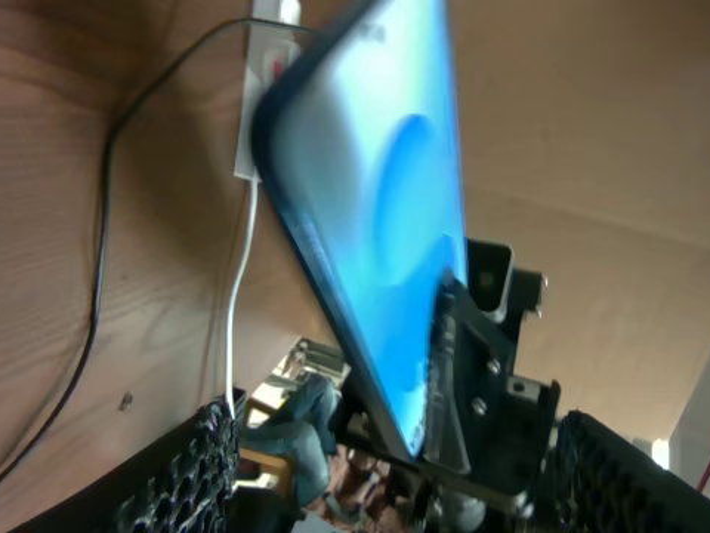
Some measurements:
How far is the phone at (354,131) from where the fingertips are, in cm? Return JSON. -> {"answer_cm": 5.9}
